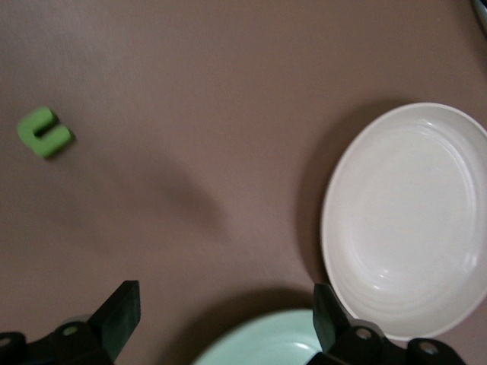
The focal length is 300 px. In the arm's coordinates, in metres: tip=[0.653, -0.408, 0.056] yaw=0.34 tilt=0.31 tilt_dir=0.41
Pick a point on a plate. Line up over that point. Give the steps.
Plate: pixel (405, 222)
Where the gripper would land: (207, 263)
Offset right in the image ≈ 0.180 m
Offset up in the image ≈ 0.019 m
Image right, in the arm's axes = (cos(yaw), sin(yaw)) = (cos(0.34), sin(0.34)) = (0.943, 0.333)
Image up, in the arm's axes = (-sin(yaw), cos(yaw)) = (-0.333, 0.943)
Move = offset right · image right + offset up · image up = 0.180 · (0.943, 0.333) + 0.019 · (-0.333, 0.943) = (0.163, 0.078) m
New position = tip + move = (0.653, -0.408) + (0.163, 0.078) = (0.816, -0.330) m
Length of the move = √(0.163² + 0.078²) = 0.181 m
Lined up to begin with (within 0.02 m)? 0.181 ≥ 0.02, so no
